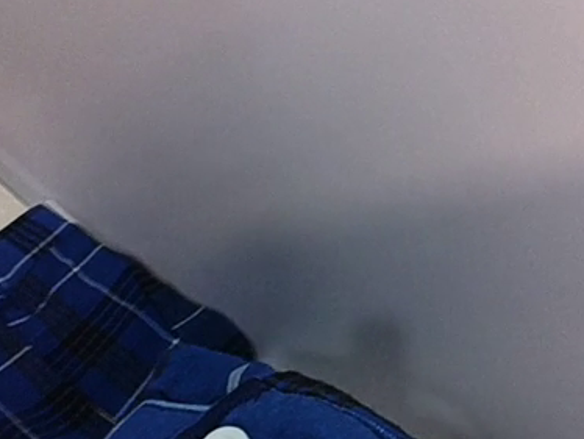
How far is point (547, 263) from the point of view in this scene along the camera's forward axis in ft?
0.98

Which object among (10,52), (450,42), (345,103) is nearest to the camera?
(450,42)

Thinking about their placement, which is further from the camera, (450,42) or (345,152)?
(345,152)

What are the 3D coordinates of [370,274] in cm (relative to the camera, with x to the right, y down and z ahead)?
(5.5, 3.8, 37.1)

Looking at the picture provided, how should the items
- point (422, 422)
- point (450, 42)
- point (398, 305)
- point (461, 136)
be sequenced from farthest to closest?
point (422, 422)
point (398, 305)
point (461, 136)
point (450, 42)

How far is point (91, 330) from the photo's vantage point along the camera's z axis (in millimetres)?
442

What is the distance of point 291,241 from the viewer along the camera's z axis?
393mm

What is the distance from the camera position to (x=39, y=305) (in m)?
0.44

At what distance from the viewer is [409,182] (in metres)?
0.32

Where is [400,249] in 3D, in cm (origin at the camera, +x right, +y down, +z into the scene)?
(7.2, 2.0, 34.8)

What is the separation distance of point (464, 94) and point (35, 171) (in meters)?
0.45

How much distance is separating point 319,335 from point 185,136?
19.1cm

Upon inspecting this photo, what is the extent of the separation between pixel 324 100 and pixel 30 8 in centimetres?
29.4

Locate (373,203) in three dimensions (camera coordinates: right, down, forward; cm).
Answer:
(5.3, -1.0, 34.1)

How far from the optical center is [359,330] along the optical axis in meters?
0.40

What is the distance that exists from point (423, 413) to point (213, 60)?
0.32 meters

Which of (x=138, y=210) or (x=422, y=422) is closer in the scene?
(x=422, y=422)

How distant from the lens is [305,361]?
455mm

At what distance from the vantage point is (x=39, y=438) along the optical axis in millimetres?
349

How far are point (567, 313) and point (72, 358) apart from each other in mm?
385

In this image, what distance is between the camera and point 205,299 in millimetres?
481

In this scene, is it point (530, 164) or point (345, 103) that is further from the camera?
point (345, 103)

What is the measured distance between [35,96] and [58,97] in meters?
0.04
